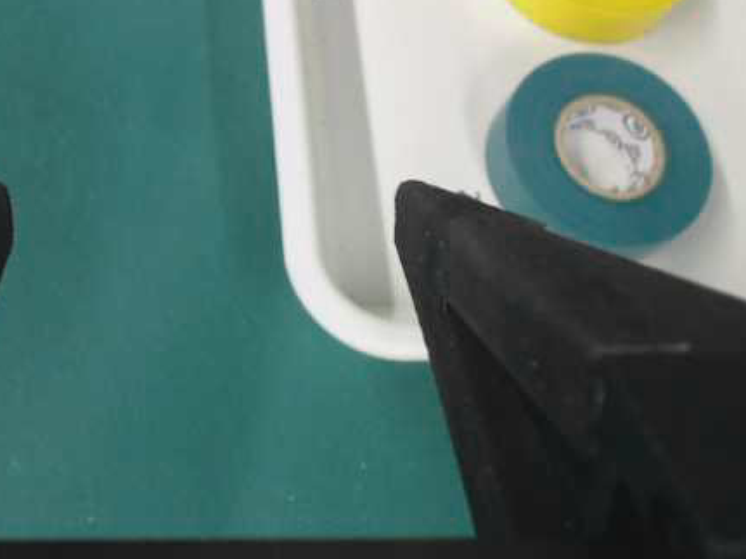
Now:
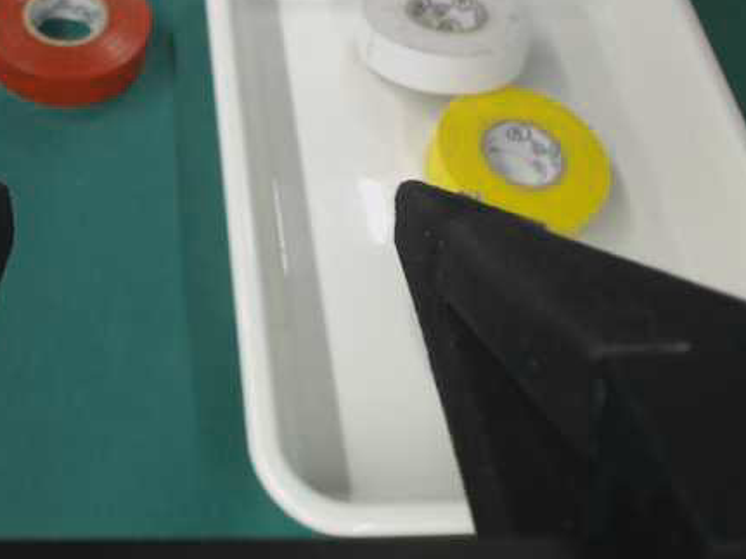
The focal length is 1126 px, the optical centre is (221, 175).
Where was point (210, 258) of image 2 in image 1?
[240, 46]
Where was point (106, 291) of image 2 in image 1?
[123, 81]
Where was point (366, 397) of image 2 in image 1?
hidden
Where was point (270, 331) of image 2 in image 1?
[310, 129]
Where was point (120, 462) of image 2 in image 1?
[139, 271]
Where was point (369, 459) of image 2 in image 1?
hidden
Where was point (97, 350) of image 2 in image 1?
[114, 147]
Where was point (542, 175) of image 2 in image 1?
out of view
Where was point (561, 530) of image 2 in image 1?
on the gripper
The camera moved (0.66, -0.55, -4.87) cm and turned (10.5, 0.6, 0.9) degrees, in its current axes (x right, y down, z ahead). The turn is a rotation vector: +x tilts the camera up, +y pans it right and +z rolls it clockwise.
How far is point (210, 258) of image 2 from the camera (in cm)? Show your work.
In image 1: (240, 46)
Lens distortion: small
With the camera's turn undone = (240, 46) rotated by (-10.5, -0.6, -0.9) degrees = (228, 253)
Parallax in x = 228 - 210 = 18 px
Pixels from centre = 228 - 221 = 7 px
Depth = (focal length * move right - pixels from centre * move ahead) / parallax = (1126 * 0.66 - 7 * (-4.87)) / 18 = (743.16 - (-34.09)) / 18 = 777.25 / 18 = 43.2 cm
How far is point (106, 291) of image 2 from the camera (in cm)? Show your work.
In image 1: (123, 81)
Lens distortion: small
With the camera's turn undone = (123, 81) rotated by (-10.5, -0.6, -0.9) degrees = (111, 290)
Parallax in x = 111 - 106 = 5 px, too small to triangulate
Depth: about 42.1 cm
